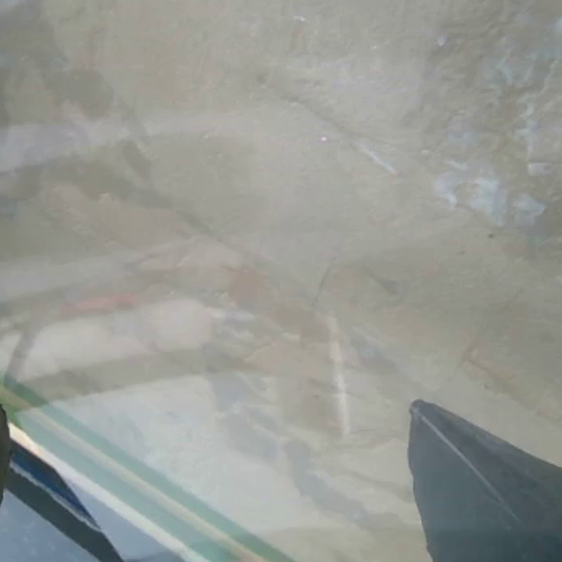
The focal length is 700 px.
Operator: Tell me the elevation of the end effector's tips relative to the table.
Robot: 2.9 inches
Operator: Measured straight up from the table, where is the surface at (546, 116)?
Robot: 0.0 inches
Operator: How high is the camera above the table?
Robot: 6.0 inches
